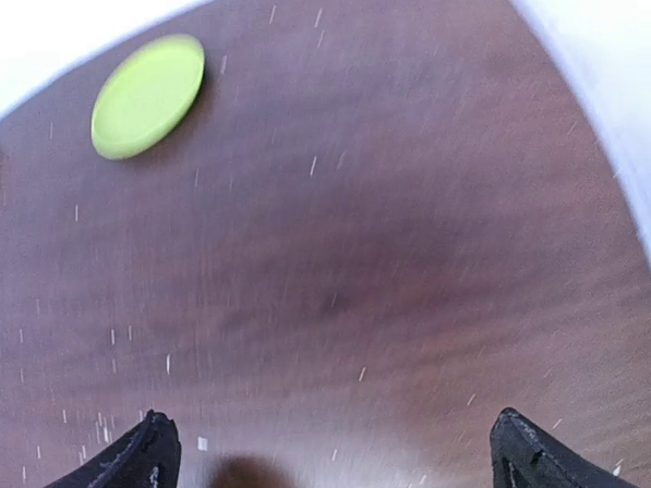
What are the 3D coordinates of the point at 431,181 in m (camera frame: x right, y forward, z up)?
(0.078, 0.263, 0.046)

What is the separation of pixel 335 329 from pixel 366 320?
0.88 inches

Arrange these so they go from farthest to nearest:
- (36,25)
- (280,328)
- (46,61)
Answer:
(46,61)
(36,25)
(280,328)

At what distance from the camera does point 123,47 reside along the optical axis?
0.41 meters

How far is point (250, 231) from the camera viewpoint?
0.28 metres

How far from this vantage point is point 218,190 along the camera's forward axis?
0.30 metres

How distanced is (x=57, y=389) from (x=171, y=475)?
0.998ft

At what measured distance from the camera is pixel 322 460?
0.730ft

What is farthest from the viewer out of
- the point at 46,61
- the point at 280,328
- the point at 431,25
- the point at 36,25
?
the point at 46,61

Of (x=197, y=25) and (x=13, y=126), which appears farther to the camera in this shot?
(x=13, y=126)

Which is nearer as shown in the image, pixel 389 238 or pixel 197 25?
pixel 389 238

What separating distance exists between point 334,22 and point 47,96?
0.46 m

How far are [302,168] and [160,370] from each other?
0.655 ft

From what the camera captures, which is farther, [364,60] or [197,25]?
[197,25]

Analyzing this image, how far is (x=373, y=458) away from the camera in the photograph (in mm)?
216

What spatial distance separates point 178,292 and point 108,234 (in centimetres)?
10.9

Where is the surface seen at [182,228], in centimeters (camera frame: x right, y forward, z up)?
(-12.1, 29.8, 1.3)

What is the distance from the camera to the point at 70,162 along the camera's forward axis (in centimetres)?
36.6

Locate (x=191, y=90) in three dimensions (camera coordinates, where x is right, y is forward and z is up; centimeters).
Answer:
(-13.0, 32.3, 14.9)

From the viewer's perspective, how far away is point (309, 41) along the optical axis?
1.089ft

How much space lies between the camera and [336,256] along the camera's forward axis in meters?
0.26

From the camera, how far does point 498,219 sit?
0.24 metres

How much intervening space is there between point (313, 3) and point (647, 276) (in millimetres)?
415
